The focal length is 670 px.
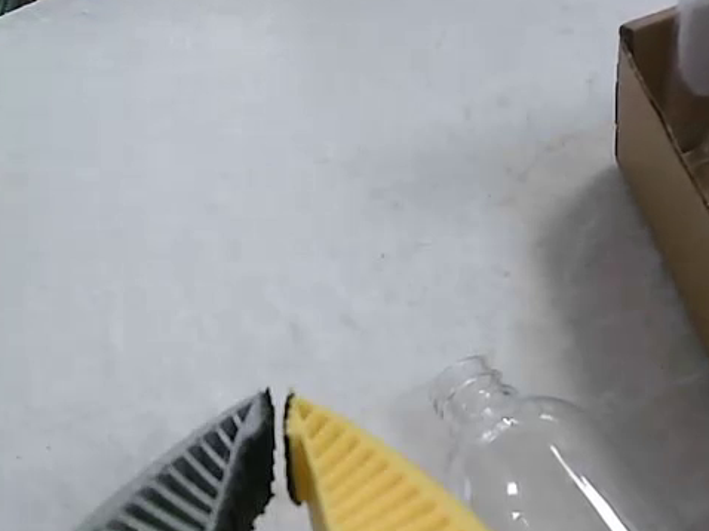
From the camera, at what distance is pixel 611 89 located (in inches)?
9.86

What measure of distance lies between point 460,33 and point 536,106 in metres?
0.059

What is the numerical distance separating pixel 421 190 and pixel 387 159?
0.024 m

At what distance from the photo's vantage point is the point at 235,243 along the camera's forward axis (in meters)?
0.264

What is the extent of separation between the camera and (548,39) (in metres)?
0.275

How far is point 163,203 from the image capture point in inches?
11.48

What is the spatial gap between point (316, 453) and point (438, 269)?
0.116 m

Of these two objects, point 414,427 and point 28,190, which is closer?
point 414,427

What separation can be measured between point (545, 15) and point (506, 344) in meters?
0.153

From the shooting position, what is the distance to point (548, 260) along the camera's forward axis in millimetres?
216

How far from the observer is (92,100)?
1.180 ft

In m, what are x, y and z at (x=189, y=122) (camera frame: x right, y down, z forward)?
(-0.080, -0.069, 0.320)

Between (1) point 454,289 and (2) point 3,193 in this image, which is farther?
(2) point 3,193

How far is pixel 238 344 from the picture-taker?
0.233 meters

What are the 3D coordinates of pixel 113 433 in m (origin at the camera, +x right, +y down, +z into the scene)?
(-0.084, 0.059, 0.227)

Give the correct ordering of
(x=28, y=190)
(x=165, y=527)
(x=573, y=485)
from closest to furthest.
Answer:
1. (x=165, y=527)
2. (x=573, y=485)
3. (x=28, y=190)

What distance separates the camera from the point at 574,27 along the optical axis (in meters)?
0.274

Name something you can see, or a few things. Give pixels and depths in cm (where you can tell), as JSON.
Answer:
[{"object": "uncapped clear bottle", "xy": [549, 502]}, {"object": "box wall", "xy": [699, 226], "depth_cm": 16.4}]
